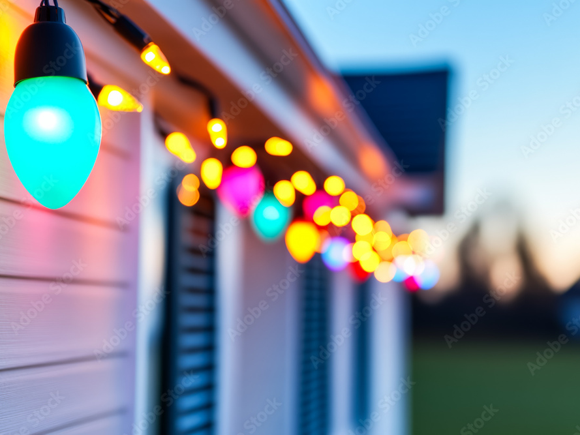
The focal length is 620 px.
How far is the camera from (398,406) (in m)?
10.1

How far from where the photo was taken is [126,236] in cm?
239

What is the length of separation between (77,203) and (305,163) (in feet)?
7.75

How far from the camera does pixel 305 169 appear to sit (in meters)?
4.46

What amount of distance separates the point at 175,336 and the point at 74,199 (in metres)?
0.96

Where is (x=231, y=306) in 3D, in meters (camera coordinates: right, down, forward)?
(-0.35, 0.52, 3.68)

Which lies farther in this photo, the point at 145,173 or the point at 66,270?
the point at 145,173

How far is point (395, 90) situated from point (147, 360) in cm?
768

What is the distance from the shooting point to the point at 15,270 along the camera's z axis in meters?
1.70

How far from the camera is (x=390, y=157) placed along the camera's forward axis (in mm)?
6161

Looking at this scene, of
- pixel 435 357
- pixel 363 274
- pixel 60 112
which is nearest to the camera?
pixel 60 112

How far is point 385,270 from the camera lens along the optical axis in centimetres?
666

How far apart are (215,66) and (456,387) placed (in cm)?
1902

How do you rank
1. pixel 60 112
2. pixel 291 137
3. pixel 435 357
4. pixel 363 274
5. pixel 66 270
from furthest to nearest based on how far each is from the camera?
pixel 435 357 → pixel 363 274 → pixel 291 137 → pixel 66 270 → pixel 60 112

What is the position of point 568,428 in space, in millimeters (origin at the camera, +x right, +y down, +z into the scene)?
(5729, 4347, 12774)

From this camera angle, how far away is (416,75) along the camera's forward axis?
31.7ft

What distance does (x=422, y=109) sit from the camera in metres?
9.16

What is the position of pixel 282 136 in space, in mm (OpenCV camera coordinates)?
(-40, -455, 3508)

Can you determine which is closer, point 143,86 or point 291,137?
point 143,86

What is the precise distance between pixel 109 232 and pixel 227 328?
148 cm

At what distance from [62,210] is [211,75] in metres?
0.88

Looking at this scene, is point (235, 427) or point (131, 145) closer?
point (131, 145)

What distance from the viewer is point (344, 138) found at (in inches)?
189
